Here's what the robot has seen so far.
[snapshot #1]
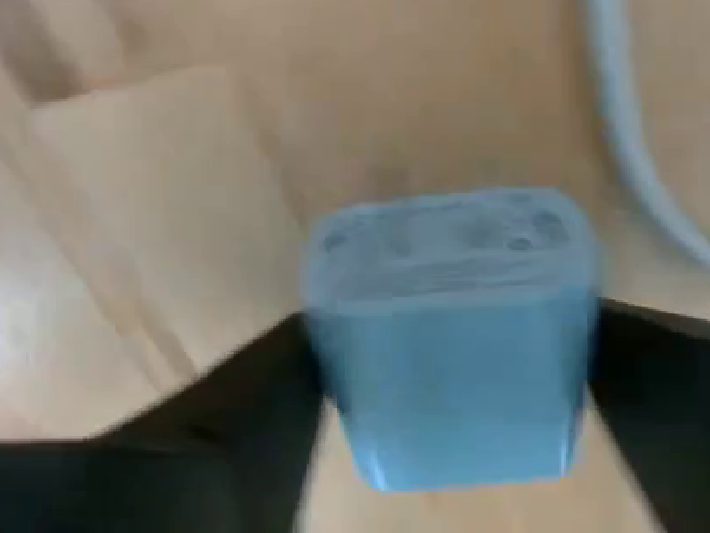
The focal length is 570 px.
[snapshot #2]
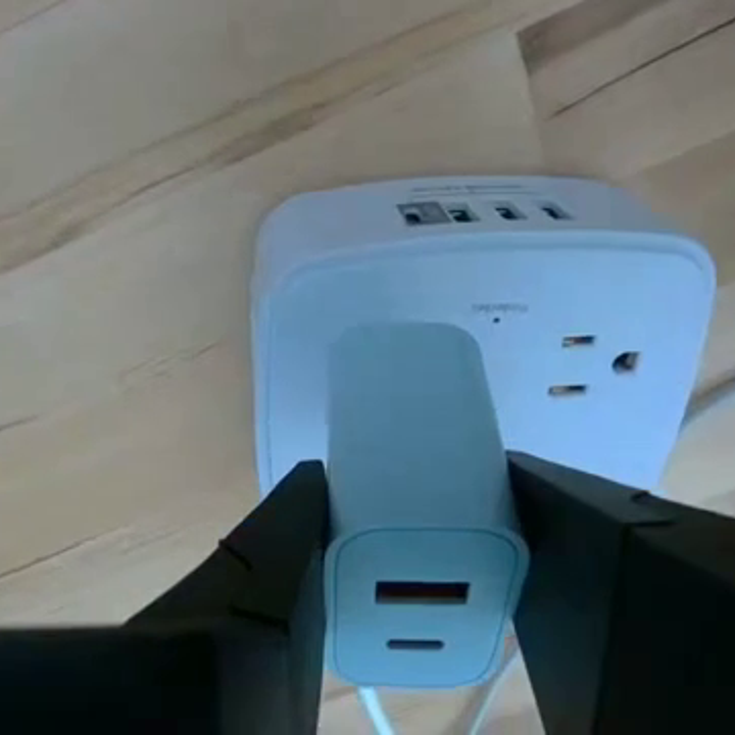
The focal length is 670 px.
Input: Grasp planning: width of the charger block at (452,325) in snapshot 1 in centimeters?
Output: ~4.3cm.
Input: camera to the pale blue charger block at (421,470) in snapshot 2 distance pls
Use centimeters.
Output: ~8.8cm.
